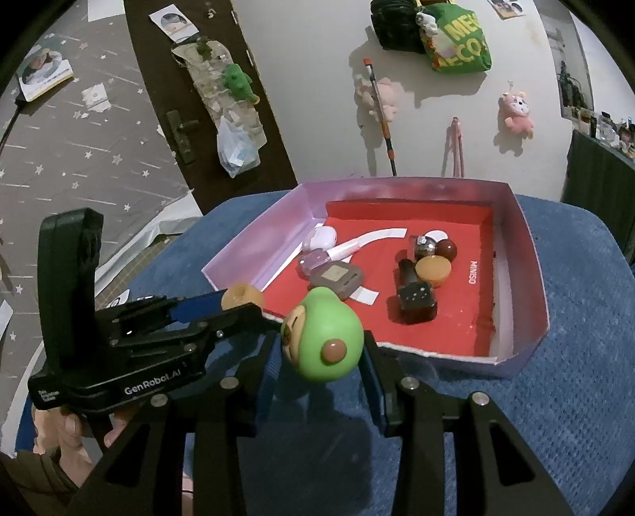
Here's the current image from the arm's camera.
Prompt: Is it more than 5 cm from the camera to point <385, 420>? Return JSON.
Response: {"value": true}

